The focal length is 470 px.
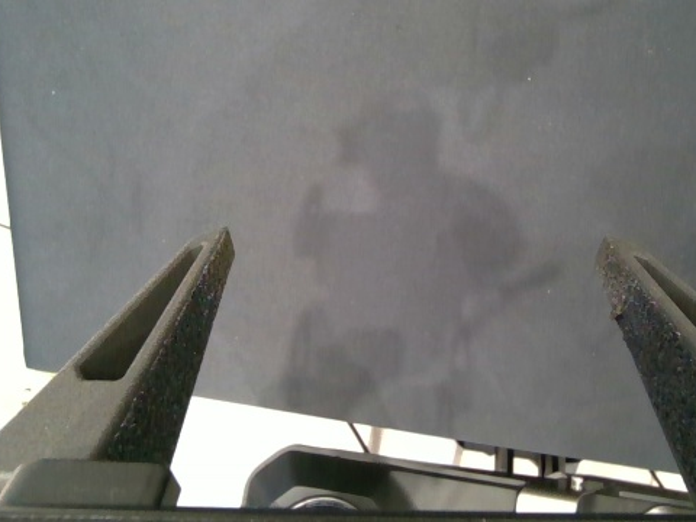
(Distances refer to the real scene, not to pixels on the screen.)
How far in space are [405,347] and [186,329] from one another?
244 mm

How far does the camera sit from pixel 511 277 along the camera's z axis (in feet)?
0.995

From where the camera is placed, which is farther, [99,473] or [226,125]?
[226,125]

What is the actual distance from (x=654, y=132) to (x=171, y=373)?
0.971ft

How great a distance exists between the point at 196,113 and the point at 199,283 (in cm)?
21.9

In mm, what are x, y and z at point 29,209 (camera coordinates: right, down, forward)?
(-212, -34, 325)

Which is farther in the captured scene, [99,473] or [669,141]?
[669,141]

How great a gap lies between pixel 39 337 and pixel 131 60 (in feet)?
0.690

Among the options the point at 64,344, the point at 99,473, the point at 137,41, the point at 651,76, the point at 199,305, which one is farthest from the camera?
the point at 64,344

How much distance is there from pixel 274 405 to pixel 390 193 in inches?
7.04

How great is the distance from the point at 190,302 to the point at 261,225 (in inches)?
8.43

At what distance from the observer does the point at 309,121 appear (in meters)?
0.288

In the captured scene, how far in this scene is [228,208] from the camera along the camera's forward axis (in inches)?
12.21

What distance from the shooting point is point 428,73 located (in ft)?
0.894

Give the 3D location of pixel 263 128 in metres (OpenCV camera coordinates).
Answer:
(-0.051, -0.082, 0.292)

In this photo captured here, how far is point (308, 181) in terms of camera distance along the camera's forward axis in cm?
29.9

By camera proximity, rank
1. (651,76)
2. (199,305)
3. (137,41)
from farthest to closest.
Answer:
(137,41), (651,76), (199,305)

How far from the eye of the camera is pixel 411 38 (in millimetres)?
268

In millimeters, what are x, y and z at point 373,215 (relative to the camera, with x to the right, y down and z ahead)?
(17, -29, 301)

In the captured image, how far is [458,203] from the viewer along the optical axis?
29.3 centimetres

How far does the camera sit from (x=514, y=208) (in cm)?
29.0

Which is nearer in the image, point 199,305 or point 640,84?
point 199,305

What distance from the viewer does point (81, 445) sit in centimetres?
6.8
